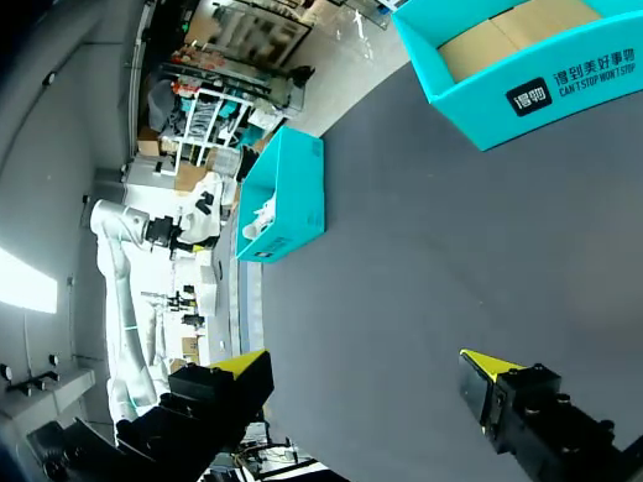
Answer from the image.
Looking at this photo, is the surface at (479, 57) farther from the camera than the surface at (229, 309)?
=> No.
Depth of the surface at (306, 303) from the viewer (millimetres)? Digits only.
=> 695
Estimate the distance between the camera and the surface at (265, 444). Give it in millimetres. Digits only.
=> 1774
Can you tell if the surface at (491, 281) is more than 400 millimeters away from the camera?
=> No.
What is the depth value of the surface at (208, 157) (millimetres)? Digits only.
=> 2836
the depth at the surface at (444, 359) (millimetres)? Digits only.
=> 328
